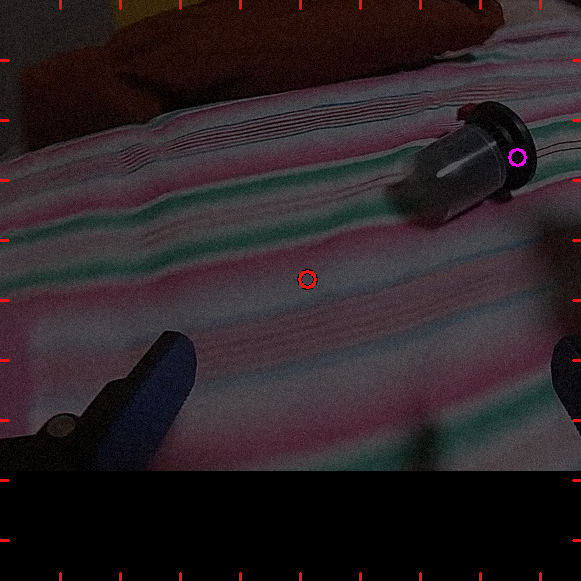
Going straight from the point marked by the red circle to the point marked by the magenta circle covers 5.3in.
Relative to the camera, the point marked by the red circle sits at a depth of 8.4in.
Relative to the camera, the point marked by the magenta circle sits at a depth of 8.3in.
